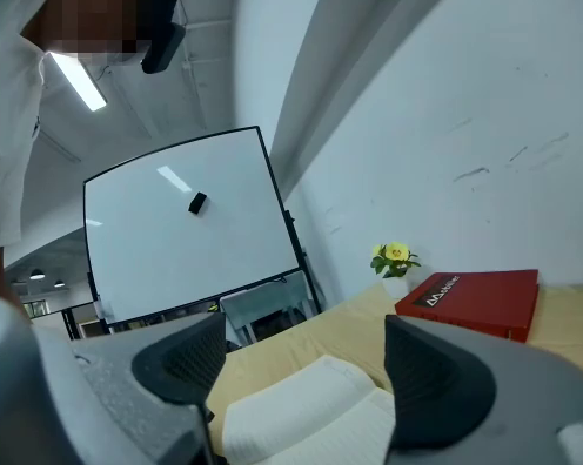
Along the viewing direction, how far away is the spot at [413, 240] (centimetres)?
43.0 centimetres.
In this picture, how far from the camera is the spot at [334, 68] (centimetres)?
45.3 centimetres.
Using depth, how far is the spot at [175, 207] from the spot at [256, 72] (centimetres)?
84.8 centimetres.
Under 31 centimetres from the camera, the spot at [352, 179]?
No.
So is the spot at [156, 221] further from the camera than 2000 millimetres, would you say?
No.
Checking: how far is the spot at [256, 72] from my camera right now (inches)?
30.1 inches.
